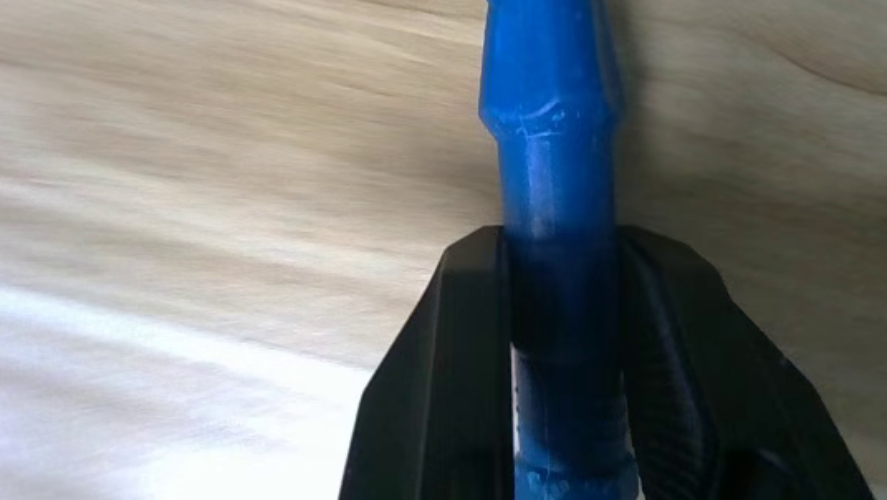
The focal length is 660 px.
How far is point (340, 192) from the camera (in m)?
0.12
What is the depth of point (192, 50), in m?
0.12
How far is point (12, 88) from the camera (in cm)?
12.5
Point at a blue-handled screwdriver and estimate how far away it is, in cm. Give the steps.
Location: (548, 199)
Edge pixels: (503, 227), (614, 221)
Apparent size = sqrt((614 - 503)**2 + (227 - 221)**2) = 111 px
Real size ~ 1.5 cm
Distance from the camera = focal length * real size / apparent size = 660 * 1.5 / 111 = 8.9 cm
